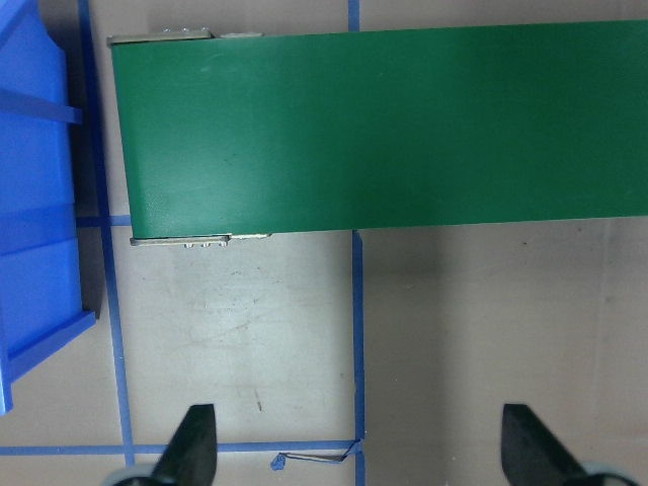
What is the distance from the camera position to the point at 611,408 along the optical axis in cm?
48.0

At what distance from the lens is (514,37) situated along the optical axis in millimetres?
356

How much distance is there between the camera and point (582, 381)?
0.475m

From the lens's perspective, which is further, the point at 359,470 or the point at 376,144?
the point at 359,470

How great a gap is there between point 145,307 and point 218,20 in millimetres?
278

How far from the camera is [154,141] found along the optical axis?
369mm

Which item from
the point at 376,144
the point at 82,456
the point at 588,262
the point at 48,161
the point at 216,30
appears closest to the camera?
the point at 376,144

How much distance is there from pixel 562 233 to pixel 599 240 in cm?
3.8

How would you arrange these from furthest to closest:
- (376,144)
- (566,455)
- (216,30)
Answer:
(216,30)
(376,144)
(566,455)

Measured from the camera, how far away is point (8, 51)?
331mm

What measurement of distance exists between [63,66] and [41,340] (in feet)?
0.782

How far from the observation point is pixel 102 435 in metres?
0.486

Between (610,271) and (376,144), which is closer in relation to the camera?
(376,144)

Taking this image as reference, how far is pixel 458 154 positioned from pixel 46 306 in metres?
0.361

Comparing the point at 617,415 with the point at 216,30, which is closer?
the point at 216,30

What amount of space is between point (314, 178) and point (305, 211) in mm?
27

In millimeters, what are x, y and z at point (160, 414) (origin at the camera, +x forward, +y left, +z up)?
(482, 171, -174)

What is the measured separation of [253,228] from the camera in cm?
37.9

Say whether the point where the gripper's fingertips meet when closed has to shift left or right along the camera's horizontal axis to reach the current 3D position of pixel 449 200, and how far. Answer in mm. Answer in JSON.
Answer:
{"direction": "right", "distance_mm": 85}

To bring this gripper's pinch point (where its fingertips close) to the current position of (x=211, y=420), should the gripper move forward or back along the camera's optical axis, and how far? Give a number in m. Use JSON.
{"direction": "back", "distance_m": 0.020}

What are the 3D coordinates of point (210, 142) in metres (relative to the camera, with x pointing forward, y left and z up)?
(0.369, 0.092, 0.081)

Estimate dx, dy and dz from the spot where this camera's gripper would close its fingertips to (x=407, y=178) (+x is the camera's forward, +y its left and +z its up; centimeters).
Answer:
(21.3, -5.2, 11.0)

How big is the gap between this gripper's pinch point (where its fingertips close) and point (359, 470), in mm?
377

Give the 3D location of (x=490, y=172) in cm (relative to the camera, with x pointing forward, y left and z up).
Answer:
(37.2, -13.0, 5.7)

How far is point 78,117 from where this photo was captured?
1.372 ft

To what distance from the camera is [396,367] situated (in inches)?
18.63

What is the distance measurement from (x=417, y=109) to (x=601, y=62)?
0.144 m
